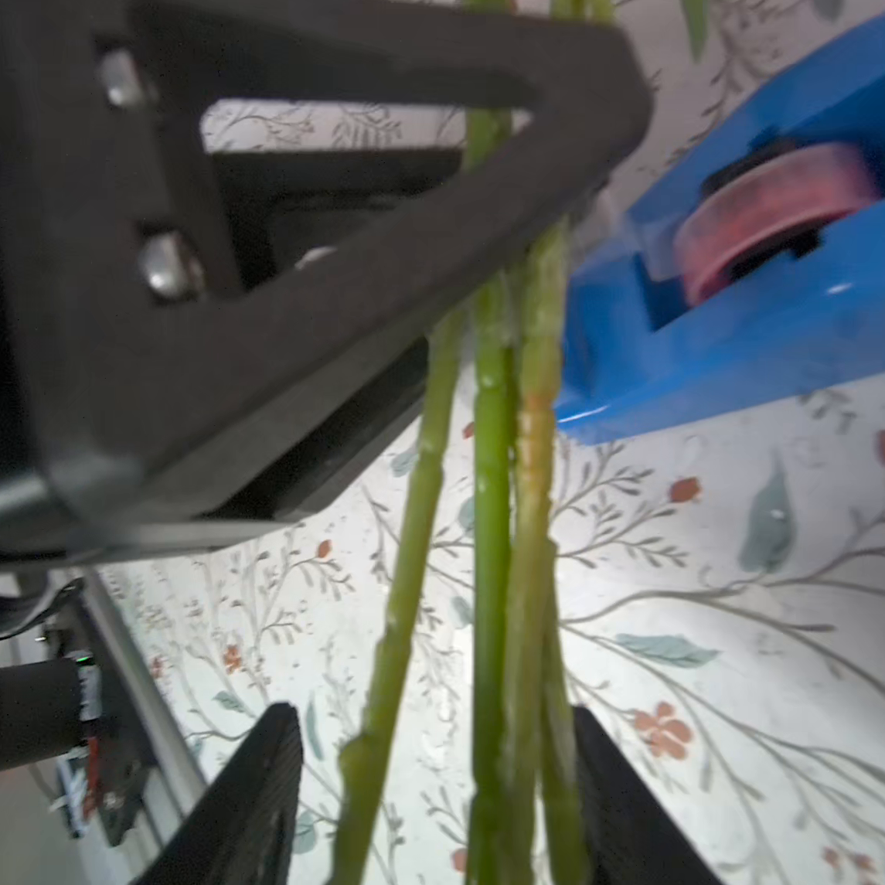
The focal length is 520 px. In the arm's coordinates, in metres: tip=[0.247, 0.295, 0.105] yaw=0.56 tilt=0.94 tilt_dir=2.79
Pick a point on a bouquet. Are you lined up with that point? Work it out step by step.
Bouquet: at (489, 552)
Spot straight below the gripper: (433, 740)
Offset right in the picture ≈ 0.019 m
Offset up in the picture ≈ 0.031 m
Picture right, in the arm's axes = (cos(yaw), sin(yaw)) = (cos(0.56), sin(0.56)) = (0.847, 0.531)
Picture up, in the arm's axes = (-sin(yaw), cos(yaw)) = (-0.531, 0.847)
Move = offset right × picture right + offset up × picture up = 0.019 × (0.847, 0.531) + 0.031 × (-0.531, 0.847) = (0.000, 0.036) m
Goal = tip + move = (0.247, 0.295) + (0.000, 0.036) = (0.247, 0.331) m
Distance to move = √(0.000² + 0.036²) = 0.036 m
Lined up (within 0.02 m)? 0.036 ≥ 0.02, so no
